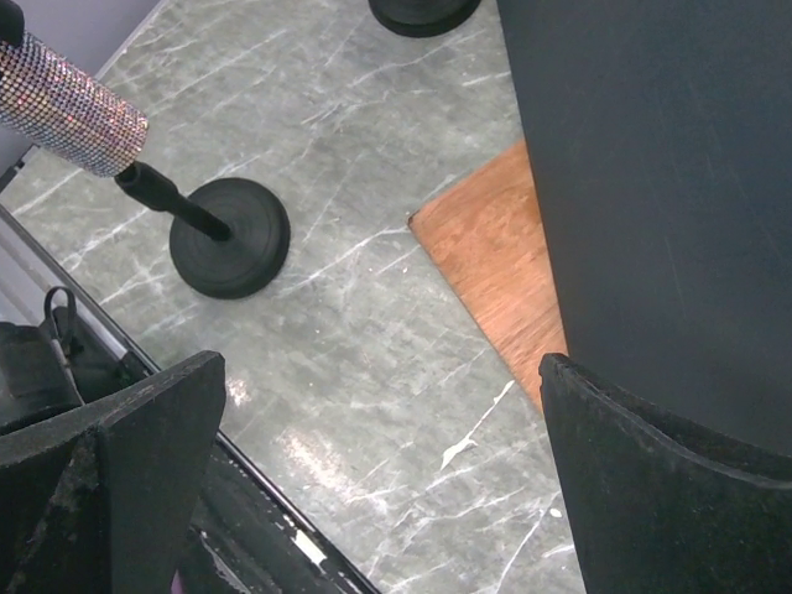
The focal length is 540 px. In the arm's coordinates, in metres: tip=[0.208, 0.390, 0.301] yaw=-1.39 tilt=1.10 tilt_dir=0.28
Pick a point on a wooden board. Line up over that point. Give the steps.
Wooden board: pixel (479, 225)
Spot straight below the gripper: (465, 394)
Error right in the picture ≈ 0.016 m
Error up in the picture ≈ 0.134 m
Picture right, in the arm's axes = (cos(yaw), sin(yaw)) = (cos(-1.39), sin(-1.39)) = (0.180, -0.984)
Picture up, in the arm's axes = (-sin(yaw), cos(yaw)) = (0.984, 0.180)
Move = error right * picture right + error up * picture up = 0.016 * (0.180, -0.984) + 0.134 * (0.984, 0.180) = (0.135, 0.008) m
New position = tip + move = (0.208, 0.390) + (0.135, 0.008) = (0.343, 0.398) m
Length of the move = sqrt(0.135^2 + 0.008^2) = 0.135 m
Lined up to begin with (within 0.02 m)? 0.135 >= 0.02, so no
